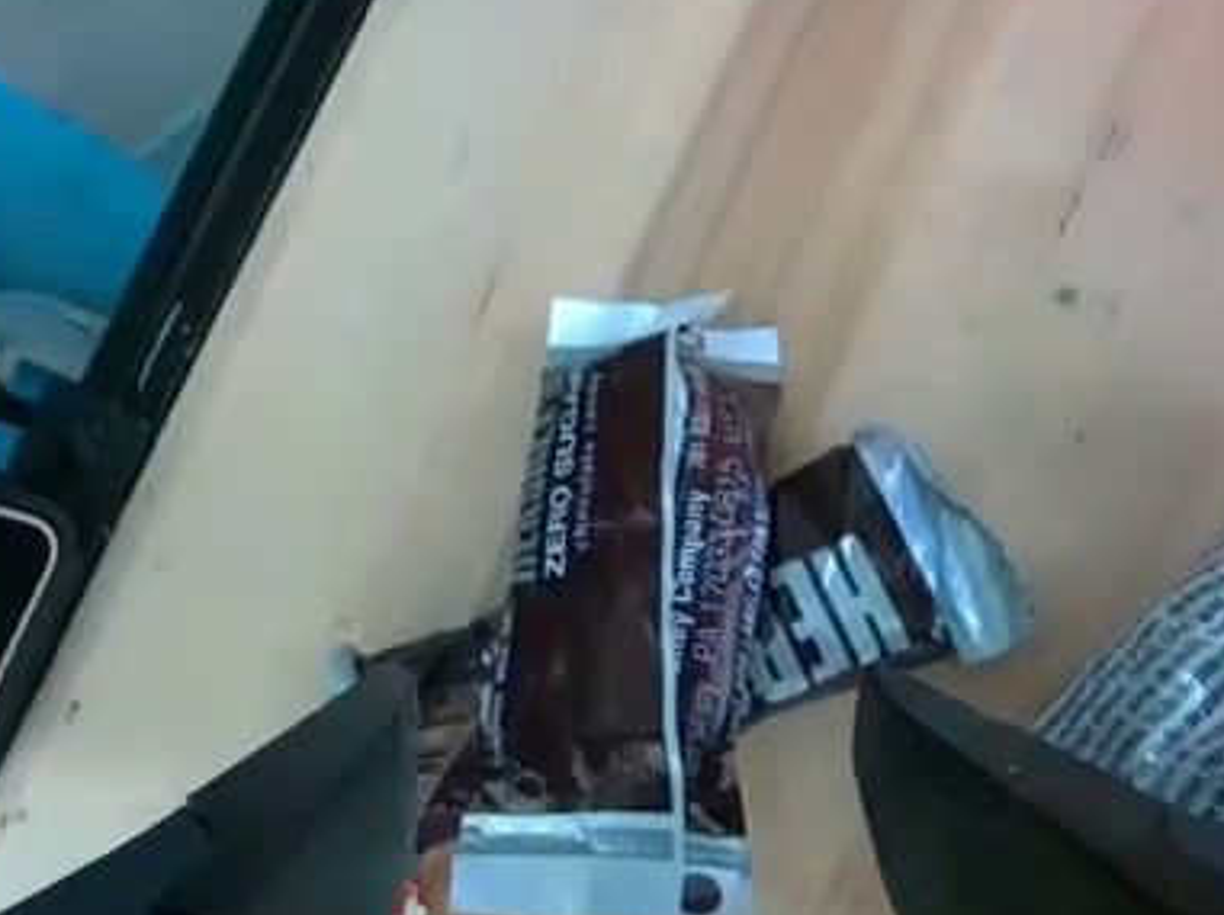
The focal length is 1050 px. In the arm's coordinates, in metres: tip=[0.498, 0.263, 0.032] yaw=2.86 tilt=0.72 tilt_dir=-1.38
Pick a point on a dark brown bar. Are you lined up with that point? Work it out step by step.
Dark brown bar: at (618, 611)
Going straight down, the gripper lands at: (667, 729)
Gap right in the picture ≈ -0.005 m
Gap up in the picture ≈ 0.012 m
Picture right, in the arm's axes = (cos(yaw), sin(yaw)) = (cos(2.86), sin(2.86)) = (-0.961, 0.278)
Picture up, in the arm's axes = (-sin(yaw), cos(yaw)) = (-0.278, -0.961)
Move = gap right × picture right + gap up × picture up = -0.005 × (-0.961, 0.278) + 0.012 × (-0.278, -0.961) = (0.001, -0.013) m
Target = tip + move = (0.498, 0.263) + (0.001, -0.013) = (0.499, 0.250) m
Distance to move = √(0.001² + (-0.013)²) = 0.013 m
Lined up (within 0.02 m)? 0.013 < 0.02, so yes
